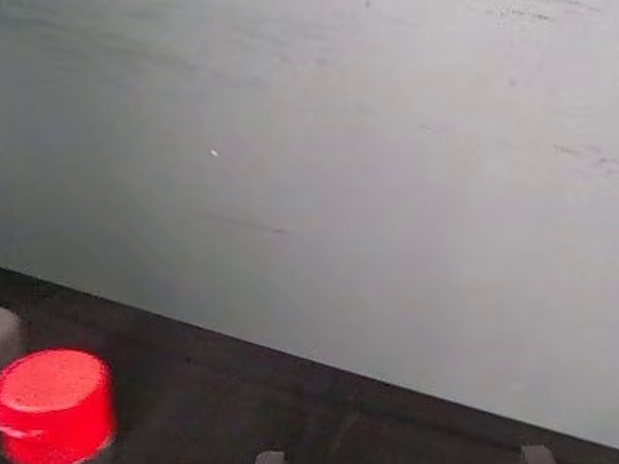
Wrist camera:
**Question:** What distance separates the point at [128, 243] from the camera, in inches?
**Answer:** 35.0

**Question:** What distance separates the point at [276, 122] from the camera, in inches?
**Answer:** 28.9

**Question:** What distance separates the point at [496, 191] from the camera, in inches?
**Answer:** 26.4

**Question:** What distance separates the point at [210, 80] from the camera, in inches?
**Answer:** 29.3

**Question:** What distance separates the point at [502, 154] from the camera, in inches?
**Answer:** 25.7

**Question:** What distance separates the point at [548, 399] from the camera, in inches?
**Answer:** 29.6

